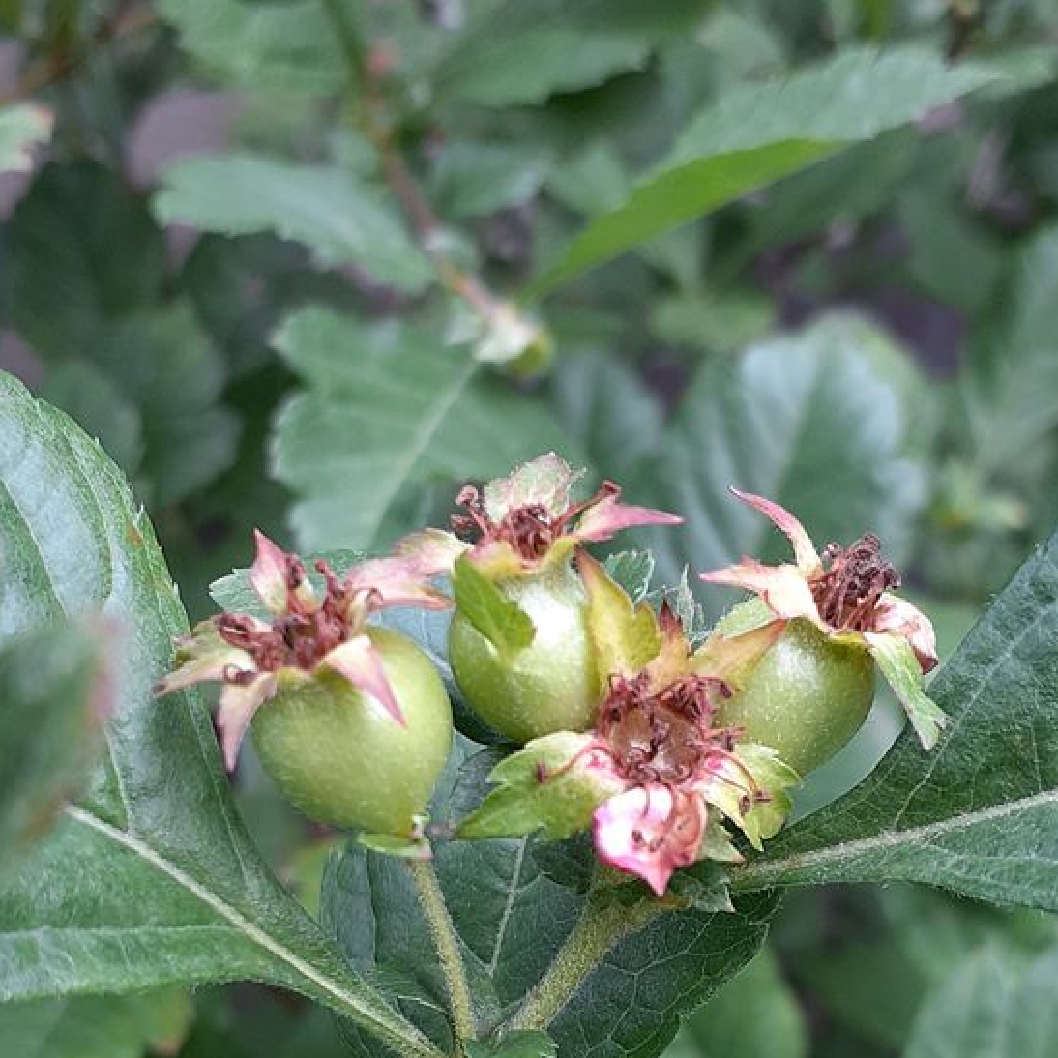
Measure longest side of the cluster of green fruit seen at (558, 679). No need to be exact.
4 centimeters
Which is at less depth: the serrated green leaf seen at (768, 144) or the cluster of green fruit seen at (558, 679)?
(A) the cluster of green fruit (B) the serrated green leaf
A
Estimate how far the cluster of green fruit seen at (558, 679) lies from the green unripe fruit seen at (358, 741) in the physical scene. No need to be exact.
1 centimeter
